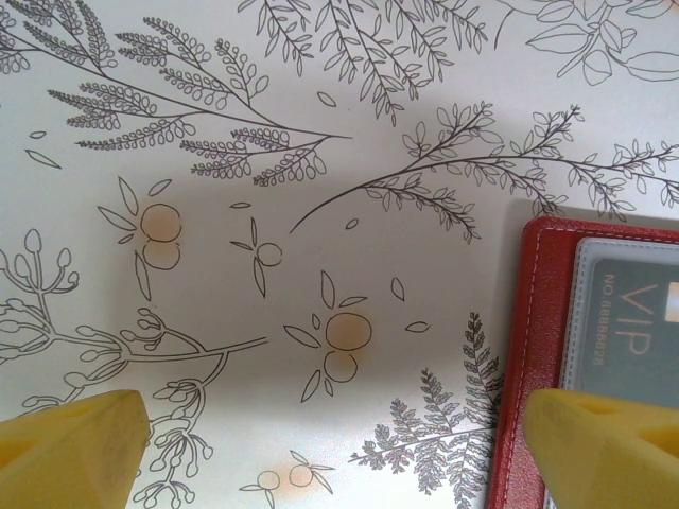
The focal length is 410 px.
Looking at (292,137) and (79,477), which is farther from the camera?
(292,137)

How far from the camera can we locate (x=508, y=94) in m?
0.11

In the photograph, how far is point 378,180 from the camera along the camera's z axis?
0.11 meters

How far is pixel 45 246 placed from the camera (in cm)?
10.6

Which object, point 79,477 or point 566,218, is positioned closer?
point 79,477

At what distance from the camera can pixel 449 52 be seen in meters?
0.11

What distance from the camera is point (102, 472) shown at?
0.07 m

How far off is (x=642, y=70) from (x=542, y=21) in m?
0.03

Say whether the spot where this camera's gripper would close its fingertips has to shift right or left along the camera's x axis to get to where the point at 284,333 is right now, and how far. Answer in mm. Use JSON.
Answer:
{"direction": "left", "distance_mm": 18}

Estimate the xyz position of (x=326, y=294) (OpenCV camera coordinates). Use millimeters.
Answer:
(-5, 11, 114)

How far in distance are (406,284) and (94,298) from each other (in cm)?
8.4

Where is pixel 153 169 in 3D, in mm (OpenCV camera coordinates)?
(-50, -23, 108)

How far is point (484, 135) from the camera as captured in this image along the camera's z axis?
115 millimetres

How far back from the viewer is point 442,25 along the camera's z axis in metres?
0.11

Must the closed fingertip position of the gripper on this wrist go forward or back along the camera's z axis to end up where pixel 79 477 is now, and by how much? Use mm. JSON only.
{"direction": "back", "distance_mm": 28}

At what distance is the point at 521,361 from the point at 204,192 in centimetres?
9.7

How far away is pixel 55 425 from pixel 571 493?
97 mm

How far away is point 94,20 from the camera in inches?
4.09

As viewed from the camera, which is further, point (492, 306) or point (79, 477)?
point (492, 306)

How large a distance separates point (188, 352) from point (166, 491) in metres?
0.04

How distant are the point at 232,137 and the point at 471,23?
0.07m

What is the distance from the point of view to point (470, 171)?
0.377 ft

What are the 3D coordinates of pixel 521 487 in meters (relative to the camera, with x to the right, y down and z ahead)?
(0.050, 0.066, 0.116)

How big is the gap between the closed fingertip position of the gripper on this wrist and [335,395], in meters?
0.02

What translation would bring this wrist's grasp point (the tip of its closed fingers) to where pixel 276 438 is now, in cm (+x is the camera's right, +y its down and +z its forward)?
(-2.0, 1.7, 2.1)
